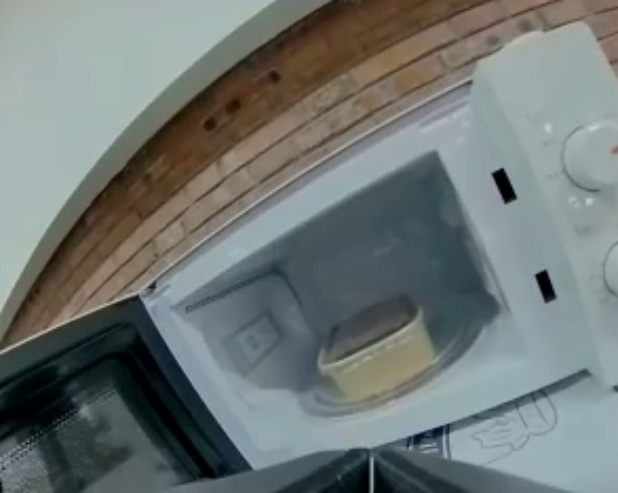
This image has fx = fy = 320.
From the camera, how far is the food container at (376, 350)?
about 27.0 centimetres
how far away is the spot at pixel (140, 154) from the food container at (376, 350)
about 88.1 centimetres
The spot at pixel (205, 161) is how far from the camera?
about 81.0 centimetres
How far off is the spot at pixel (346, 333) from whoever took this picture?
about 34.4 centimetres
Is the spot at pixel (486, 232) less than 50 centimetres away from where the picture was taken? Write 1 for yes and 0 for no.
1
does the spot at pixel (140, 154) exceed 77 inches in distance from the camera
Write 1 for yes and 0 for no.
0
